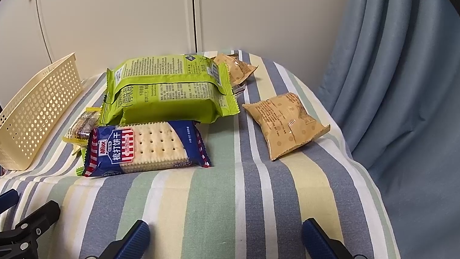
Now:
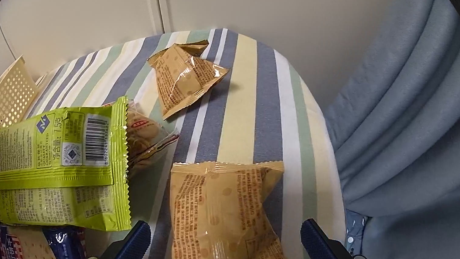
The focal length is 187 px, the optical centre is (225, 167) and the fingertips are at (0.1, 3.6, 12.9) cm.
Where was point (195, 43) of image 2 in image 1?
[231, 55]
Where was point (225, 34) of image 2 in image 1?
[241, 53]
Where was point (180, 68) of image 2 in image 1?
[230, 64]
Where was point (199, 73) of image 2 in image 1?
[241, 67]
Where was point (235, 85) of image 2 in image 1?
[258, 78]
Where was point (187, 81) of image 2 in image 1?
[236, 71]
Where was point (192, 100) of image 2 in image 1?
[240, 81]
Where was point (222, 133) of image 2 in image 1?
[260, 96]
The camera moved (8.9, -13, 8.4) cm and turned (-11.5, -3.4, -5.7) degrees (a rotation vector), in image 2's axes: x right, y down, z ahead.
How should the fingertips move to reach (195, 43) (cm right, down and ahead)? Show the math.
Same point in image 1: (231, 55)
Lens distortion: too large to triangulate
Depth ≈ 18.5 cm
Right of the camera ≈ -3.5 cm
Down from the camera ≈ -14.7 cm
From the fingertips = (right, down, depth) - fingertips = (-3.5, -14.7, 18.5) - (0.1, 3.6, 12.9) = (-3.6, -18.3, 5.6) cm
Would the fingertips close on that exact spot? no
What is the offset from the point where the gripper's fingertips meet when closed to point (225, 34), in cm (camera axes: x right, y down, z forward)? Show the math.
Same point in image 1: (241, 53)
Lens distortion: too large to triangulate
Depth ≈ 23.6 cm
Right of the camera ≈ 0.1 cm
Down from the camera ≈ -20.7 cm
From the fingertips = (right, down, depth) - fingertips = (0.1, -20.7, 23.6) - (0.1, 3.6, 12.9) = (0.0, -24.3, 10.7) cm
Would the fingertips close on that exact spot? no
